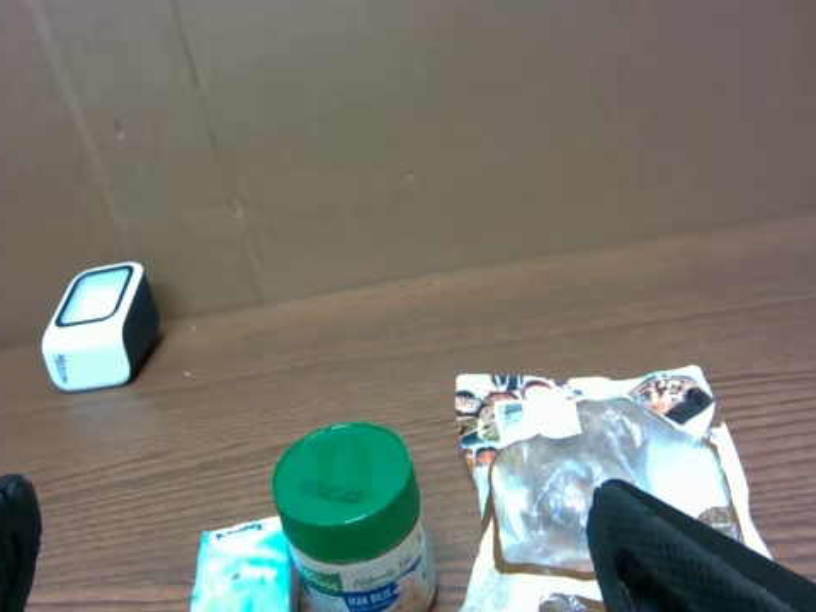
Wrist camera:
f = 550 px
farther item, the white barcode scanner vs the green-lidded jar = white barcode scanner
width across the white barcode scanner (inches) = 4.6
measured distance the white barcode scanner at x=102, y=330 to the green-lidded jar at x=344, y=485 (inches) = 14.6
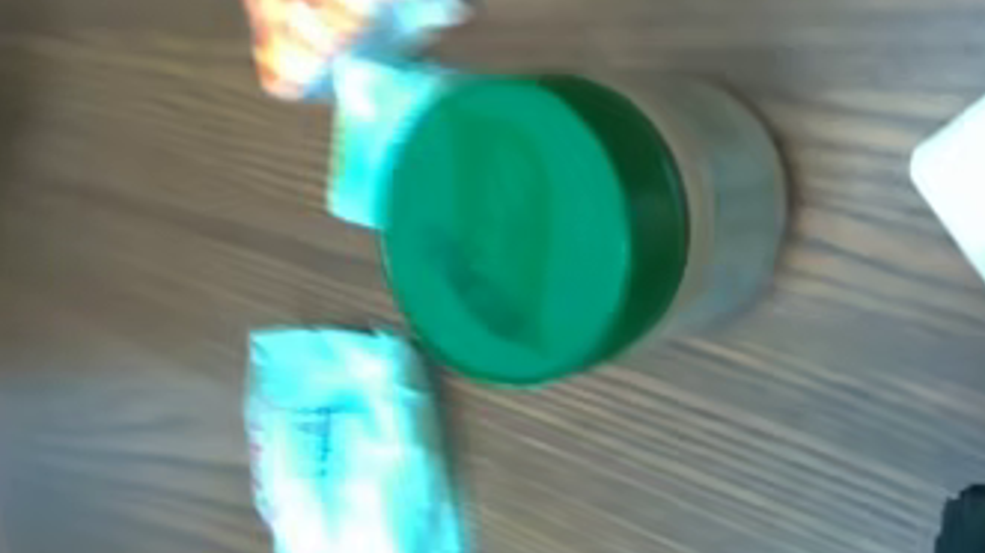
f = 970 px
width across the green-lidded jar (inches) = 2.3
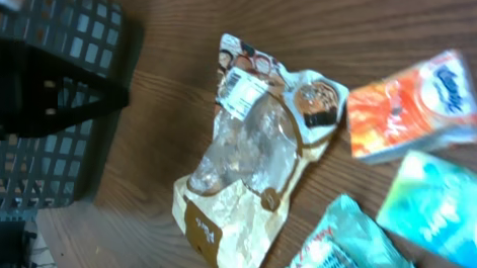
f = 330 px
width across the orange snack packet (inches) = 2.1
